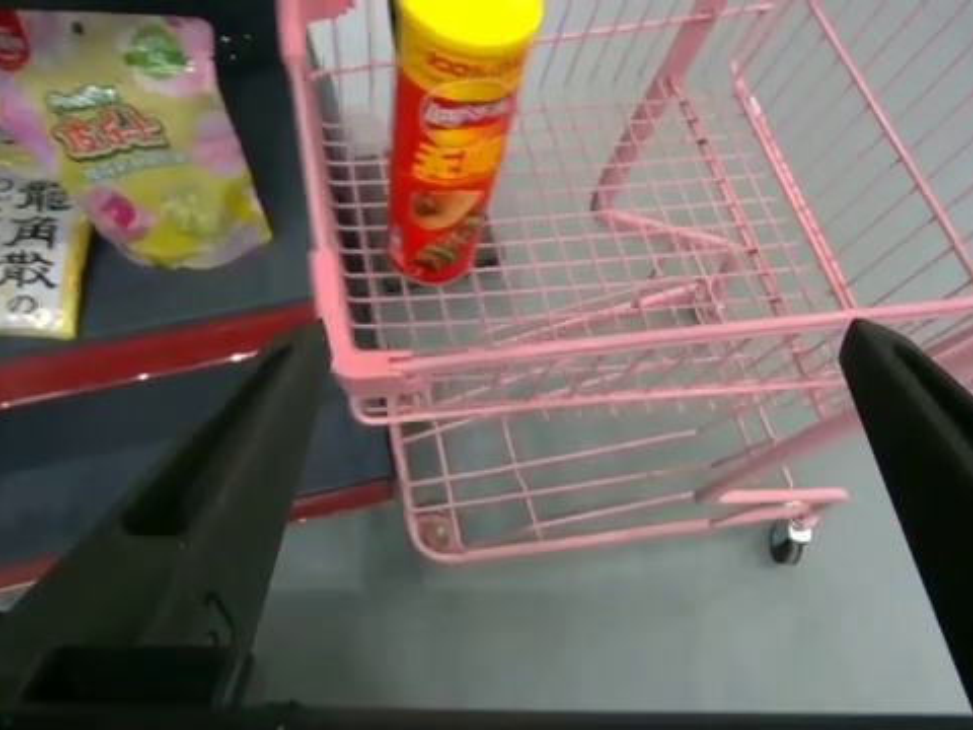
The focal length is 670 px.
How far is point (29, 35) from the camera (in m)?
0.442
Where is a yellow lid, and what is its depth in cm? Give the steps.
Pixel: (485, 29)
Endpoints: (416, 28), (538, 28)
Apparent size = 538 − 416 = 122 px
Real size ≈ 5.6 cm
Distance = focal length × real size / apparent size = 670 × 5.6 / 122 = 30.8 cm
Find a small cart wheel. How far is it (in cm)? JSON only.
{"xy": [783, 546], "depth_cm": 99.6}
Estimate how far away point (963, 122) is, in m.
1.491
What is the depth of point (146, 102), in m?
0.461
